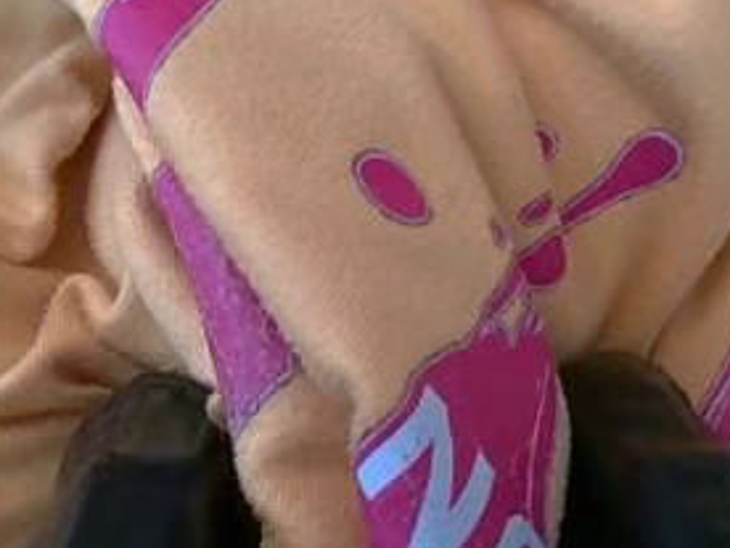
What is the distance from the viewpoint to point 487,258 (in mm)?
71

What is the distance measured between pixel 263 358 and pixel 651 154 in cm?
3.9

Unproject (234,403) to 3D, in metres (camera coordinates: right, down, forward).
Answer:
(-0.009, 0.009, 0.071)

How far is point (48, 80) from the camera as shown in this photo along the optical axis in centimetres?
9.4

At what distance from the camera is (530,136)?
81mm

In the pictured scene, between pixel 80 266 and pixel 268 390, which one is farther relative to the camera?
pixel 80 266

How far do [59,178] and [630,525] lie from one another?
5.8 centimetres

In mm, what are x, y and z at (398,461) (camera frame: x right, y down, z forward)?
(2, 11, 65)

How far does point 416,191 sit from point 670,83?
2.7cm

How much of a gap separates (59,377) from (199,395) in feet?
0.05

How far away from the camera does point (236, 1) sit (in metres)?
0.07

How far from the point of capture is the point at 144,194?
85 mm

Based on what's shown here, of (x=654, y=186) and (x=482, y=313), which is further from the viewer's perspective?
(x=654, y=186)

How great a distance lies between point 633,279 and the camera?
0.306 ft

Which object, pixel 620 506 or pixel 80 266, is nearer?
pixel 620 506

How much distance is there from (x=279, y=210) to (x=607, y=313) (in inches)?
1.49

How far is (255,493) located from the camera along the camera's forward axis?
2.74 inches

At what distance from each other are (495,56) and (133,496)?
41 millimetres

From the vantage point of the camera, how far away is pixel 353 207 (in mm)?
68

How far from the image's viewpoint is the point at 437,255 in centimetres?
6.9

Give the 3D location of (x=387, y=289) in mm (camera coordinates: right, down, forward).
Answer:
(1, 1, 67)
